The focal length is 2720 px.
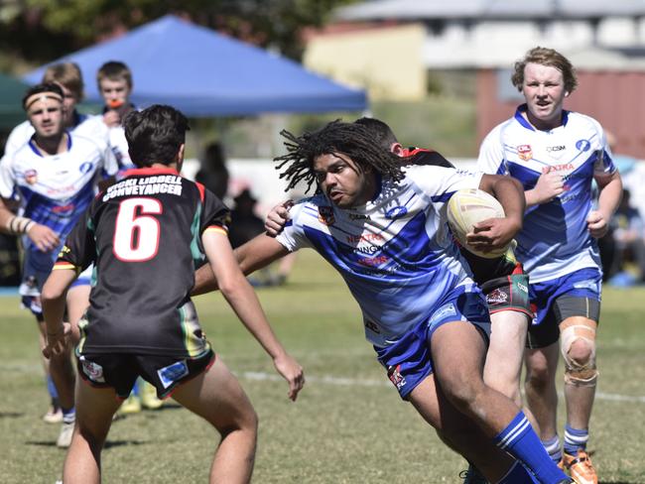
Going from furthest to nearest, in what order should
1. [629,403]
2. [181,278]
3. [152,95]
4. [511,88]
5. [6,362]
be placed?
1. [511,88]
2. [152,95]
3. [6,362]
4. [629,403]
5. [181,278]

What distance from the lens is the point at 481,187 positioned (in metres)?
11.9

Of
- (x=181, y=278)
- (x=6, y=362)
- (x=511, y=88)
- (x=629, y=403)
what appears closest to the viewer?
(x=181, y=278)

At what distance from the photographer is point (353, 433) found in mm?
17406

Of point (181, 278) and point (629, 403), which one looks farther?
point (629, 403)

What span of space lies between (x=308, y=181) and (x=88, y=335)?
6.34ft

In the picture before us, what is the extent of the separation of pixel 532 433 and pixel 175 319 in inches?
68.7

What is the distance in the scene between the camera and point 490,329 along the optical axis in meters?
12.2

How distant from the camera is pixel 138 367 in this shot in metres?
10.5

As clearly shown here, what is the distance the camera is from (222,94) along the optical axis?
3831 cm

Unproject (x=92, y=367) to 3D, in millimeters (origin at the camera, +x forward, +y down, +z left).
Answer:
(10578, 487, 892)

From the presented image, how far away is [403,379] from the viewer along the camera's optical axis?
1185cm

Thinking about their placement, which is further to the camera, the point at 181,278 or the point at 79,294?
the point at 79,294

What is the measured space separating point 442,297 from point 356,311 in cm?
2200

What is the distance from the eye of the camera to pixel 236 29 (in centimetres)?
6384

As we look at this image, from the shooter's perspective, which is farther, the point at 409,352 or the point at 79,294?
the point at 79,294

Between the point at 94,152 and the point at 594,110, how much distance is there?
3446 cm

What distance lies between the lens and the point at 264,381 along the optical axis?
22.5 metres

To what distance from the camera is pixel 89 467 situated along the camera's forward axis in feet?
36.3

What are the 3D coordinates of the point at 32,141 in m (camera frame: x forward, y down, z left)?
(17.42, -0.64, 1.86)

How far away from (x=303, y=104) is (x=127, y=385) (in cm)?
2801

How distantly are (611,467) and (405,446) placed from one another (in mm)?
1843

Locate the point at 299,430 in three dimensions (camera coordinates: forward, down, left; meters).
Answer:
(17.67, 1.23, 0.15)
